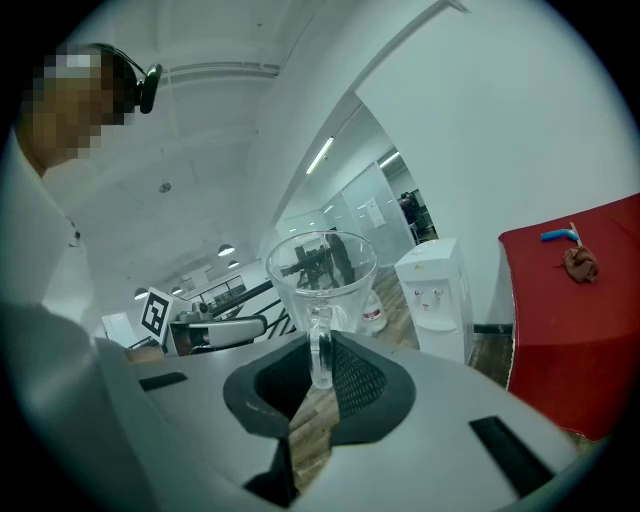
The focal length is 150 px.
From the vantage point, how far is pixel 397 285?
2.376 m

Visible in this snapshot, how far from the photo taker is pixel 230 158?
2.383 m

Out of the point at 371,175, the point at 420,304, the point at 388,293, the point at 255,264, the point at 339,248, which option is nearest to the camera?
the point at 339,248

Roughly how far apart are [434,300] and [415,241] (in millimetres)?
2987

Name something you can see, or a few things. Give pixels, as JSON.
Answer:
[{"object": "cup", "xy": [321, 276]}]

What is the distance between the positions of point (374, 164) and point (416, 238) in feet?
6.422

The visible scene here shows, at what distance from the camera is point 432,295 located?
2.147ft

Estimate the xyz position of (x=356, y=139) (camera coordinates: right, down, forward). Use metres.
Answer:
(0.743, -2.517, 2.804)

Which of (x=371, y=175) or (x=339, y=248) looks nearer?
(x=339, y=248)

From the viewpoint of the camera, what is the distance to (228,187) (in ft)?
10.005

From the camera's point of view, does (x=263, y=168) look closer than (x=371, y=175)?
Yes

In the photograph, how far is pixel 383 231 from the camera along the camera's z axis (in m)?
3.394

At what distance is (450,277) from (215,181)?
153.14 inches

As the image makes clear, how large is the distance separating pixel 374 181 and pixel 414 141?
2571 mm

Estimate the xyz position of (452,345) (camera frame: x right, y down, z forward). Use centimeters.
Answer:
(73.0, 51.3, 61.3)

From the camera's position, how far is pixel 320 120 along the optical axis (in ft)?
3.881

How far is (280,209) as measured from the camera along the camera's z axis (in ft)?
8.948

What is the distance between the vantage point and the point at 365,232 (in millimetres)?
3813
